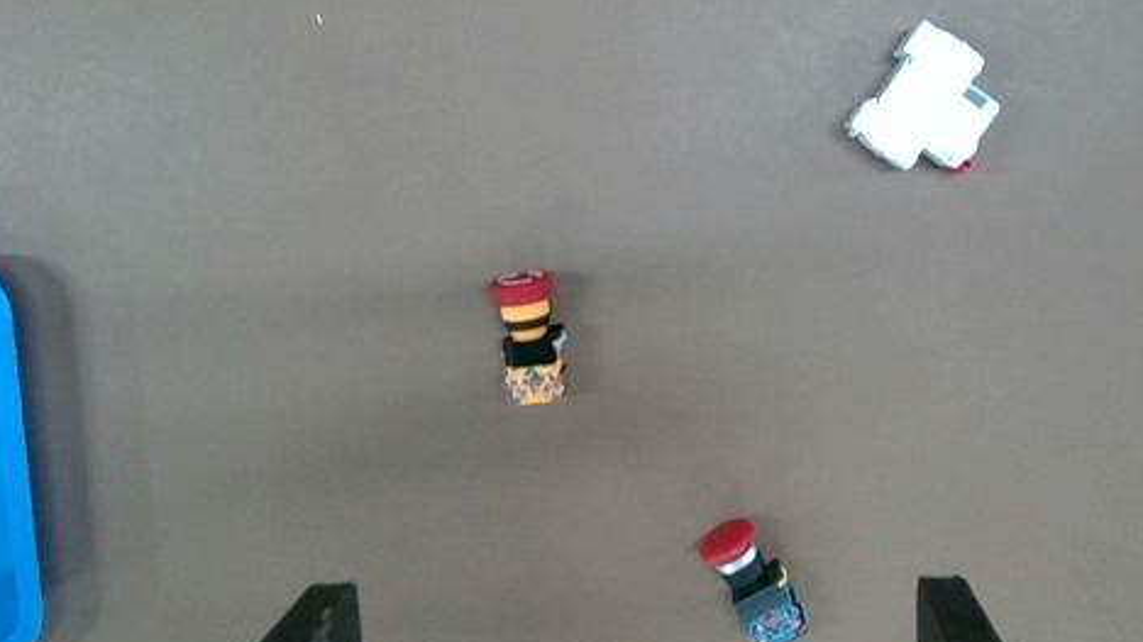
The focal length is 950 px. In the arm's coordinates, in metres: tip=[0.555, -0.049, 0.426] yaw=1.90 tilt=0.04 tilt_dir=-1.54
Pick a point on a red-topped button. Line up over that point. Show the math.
Red-topped button: at (726, 543)
Going straight down, the gripper lands at: (706, 277)
Gap right in the image ≈ 0.010 m
Gap up in the image ≈ -0.165 m
Image right, in the arm's axes = (cos(yaw), sin(yaw)) = (cos(1.90), sin(1.90)) = (-0.323, 0.946)
Image up, in the arm's axes = (-sin(yaw), cos(yaw)) = (-0.946, -0.323)
Move = gap right × image right + gap up × image up = 0.010 × (-0.323, 0.946) + (-0.165) × (-0.946, -0.323) = (0.153, 0.063) m
New position = tip + move = (0.555, -0.049) + (0.153, 0.063) = (0.708, 0.014) m
Length of the move = √(0.153² + 0.063²) = 0.165 m
Lined up to begin with (within 0.02 m)? 0.165 ≥ 0.02, so no
